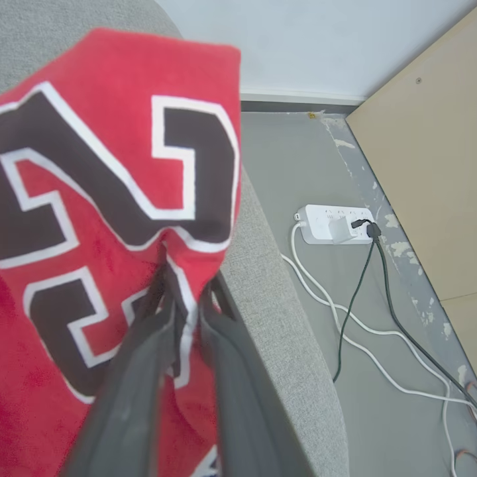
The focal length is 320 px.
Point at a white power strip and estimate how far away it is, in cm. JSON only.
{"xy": [326, 220], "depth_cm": 74.5}
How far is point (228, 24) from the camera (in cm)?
53.2
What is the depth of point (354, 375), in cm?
64.3
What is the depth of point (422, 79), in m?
0.76
